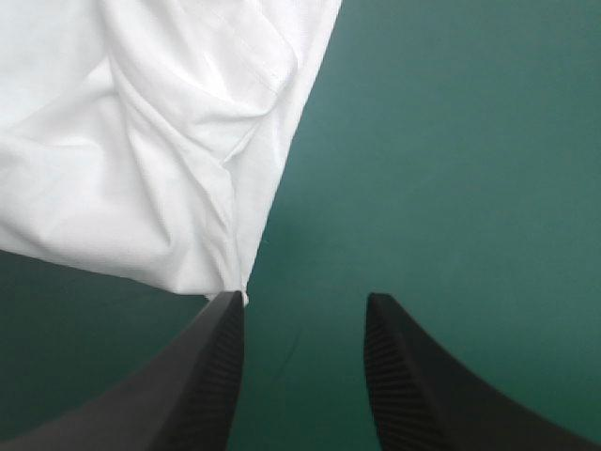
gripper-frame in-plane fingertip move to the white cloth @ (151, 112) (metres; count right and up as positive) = -0.072, 0.036
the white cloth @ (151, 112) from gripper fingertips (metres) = 0.144
